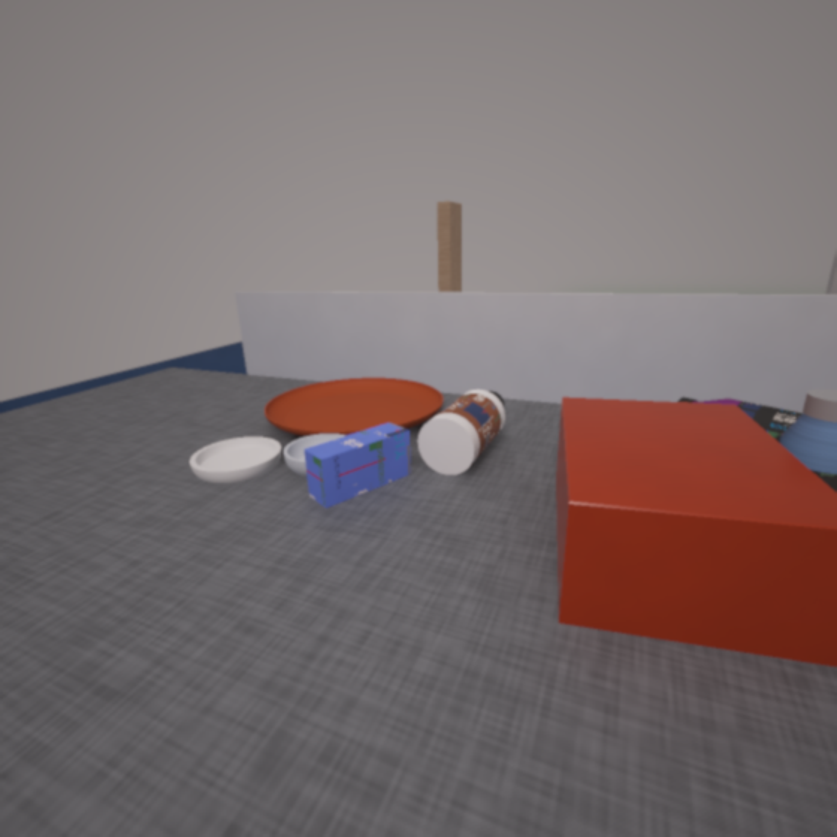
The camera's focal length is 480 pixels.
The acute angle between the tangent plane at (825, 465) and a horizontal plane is 90°.
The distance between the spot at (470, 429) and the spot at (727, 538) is 23.4 centimeters.
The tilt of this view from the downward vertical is 70°.
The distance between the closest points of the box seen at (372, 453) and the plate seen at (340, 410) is 5.0 centimeters.
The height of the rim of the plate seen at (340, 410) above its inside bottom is 1.7 centimeters.
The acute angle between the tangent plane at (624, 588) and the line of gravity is 0°.
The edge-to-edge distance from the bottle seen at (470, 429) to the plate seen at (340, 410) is 3.3 centimeters.
